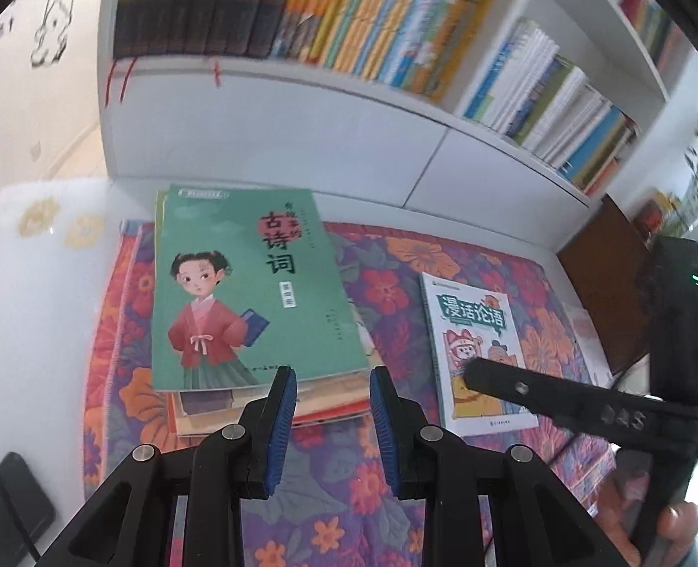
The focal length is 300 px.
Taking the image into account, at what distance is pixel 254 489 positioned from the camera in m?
0.061

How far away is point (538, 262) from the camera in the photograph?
0.601 metres

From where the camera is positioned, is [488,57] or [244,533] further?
[488,57]

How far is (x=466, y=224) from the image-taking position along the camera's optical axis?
565 millimetres

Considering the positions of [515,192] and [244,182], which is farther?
[515,192]

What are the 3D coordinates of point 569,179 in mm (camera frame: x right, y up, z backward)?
(504, 241, -527)

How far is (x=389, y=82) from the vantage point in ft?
1.200

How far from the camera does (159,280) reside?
209 millimetres

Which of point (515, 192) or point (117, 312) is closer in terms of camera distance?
point (117, 312)

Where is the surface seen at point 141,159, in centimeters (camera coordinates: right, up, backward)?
(-29.0, 18.2, -32.9)

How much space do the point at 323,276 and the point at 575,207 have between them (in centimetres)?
65.7

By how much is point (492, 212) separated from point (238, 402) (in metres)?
0.562

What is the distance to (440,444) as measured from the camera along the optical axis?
70 millimetres

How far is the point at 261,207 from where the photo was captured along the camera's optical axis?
303 millimetres

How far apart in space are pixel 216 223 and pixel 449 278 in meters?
0.315

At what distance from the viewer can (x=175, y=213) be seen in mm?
254

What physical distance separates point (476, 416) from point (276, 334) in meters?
0.237

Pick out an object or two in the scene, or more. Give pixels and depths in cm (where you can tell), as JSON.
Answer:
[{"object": "white bookcase", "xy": [285, 126], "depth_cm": 35.5}, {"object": "flowered quilted mat", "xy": [373, 511], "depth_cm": 20.7}, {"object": "black phone-like slab", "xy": [5, 519]}, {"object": "white tabletop", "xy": [23, 343]}]
